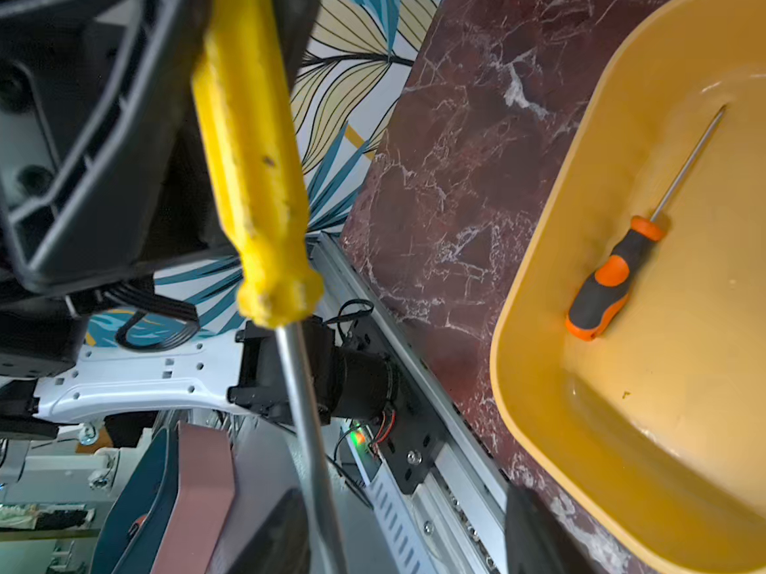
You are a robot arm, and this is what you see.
**Question:** my fingertips and the screwdriver at [602, 294]: how far apart (millimetres)? Leave out the unit.
**Answer:** 215

